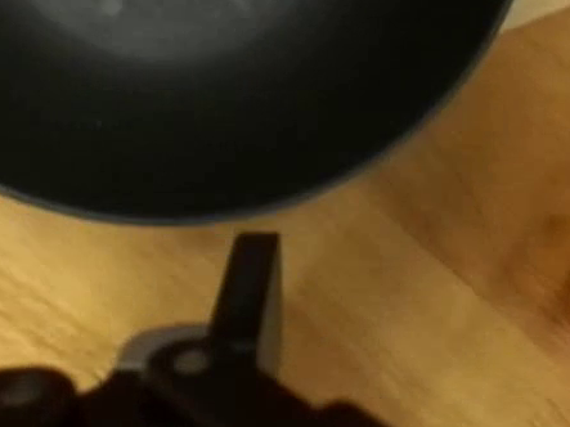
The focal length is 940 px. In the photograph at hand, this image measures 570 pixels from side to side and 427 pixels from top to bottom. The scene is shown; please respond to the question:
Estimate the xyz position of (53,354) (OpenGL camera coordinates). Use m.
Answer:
(-0.066, -0.040, -0.282)

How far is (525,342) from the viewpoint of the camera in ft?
0.98

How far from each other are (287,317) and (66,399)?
0.18 meters

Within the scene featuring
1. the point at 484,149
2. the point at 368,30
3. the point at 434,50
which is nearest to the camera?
the point at 434,50

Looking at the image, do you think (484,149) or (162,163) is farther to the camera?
(484,149)

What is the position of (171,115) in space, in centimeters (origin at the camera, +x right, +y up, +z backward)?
(-3.1, 2.7, -26.3)

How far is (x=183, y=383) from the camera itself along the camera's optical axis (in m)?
0.11

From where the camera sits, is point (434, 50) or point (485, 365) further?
point (485, 365)

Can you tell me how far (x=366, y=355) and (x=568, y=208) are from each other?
0.261ft

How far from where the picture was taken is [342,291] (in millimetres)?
290

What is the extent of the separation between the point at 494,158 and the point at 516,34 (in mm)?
40

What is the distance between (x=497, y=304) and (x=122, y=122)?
12.9 centimetres

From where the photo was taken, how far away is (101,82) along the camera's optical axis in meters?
0.27

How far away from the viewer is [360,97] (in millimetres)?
242

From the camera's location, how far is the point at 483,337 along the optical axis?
298mm

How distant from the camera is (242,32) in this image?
0.27m

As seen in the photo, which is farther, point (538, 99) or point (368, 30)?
point (538, 99)

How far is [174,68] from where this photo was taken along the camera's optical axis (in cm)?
27.2

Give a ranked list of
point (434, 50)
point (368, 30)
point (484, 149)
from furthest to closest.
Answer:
point (484, 149)
point (368, 30)
point (434, 50)

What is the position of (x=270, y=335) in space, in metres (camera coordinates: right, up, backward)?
(-0.002, -0.018, -0.143)

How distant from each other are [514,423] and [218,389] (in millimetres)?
214

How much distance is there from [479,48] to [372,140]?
0.03m

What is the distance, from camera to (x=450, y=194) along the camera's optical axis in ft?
0.95
